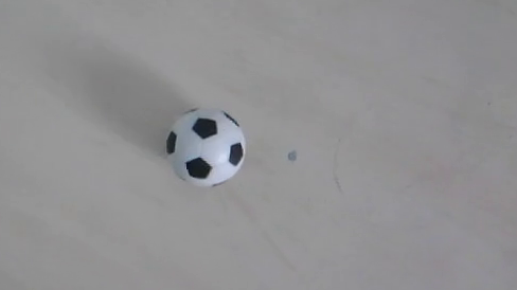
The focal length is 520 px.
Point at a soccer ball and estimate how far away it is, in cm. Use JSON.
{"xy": [204, 142], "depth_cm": 21.7}
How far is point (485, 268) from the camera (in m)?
0.23
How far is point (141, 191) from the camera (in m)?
0.25
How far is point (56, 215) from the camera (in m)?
0.26
